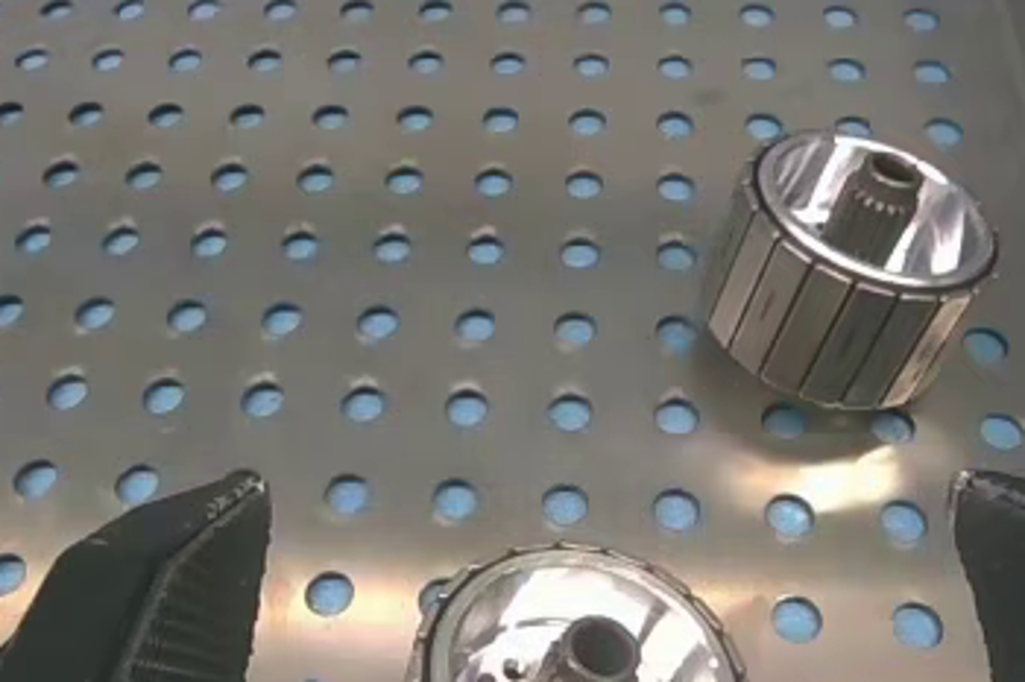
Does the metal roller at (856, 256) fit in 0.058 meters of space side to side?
yes
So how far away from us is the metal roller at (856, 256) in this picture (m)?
0.173
